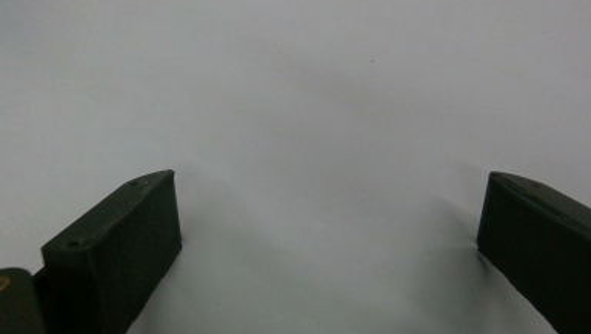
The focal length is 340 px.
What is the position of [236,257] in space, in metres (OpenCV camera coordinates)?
(-0.018, 0.027, 0.101)

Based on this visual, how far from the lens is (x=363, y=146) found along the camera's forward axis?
11.7 centimetres

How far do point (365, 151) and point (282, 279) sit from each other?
0.167 ft

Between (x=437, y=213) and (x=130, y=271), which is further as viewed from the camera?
(x=437, y=213)

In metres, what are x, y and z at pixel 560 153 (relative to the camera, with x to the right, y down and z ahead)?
(0.095, -0.005, 0.118)

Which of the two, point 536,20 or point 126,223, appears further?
point 536,20

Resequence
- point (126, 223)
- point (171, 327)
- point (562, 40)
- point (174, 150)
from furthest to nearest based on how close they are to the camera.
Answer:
point (562, 40), point (174, 150), point (171, 327), point (126, 223)

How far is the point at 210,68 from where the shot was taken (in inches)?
5.15

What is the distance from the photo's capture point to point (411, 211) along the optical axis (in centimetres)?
10.8

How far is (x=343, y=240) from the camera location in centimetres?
10.3

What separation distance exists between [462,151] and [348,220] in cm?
4.9

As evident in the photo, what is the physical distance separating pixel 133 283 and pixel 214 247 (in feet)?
0.115

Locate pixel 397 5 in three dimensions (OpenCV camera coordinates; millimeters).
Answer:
(47, -73, 150)

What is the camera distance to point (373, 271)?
10.0 cm

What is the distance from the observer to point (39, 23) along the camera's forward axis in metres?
0.141

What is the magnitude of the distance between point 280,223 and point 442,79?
86 millimetres

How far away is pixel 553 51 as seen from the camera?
13.8cm

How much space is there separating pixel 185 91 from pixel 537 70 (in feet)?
0.463

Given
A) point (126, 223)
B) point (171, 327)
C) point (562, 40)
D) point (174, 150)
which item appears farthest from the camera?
point (562, 40)

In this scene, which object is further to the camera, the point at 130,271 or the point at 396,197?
the point at 396,197

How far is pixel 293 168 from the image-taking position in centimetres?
11.3

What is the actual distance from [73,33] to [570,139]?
0.199 metres

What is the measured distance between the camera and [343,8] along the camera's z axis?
0.148 meters
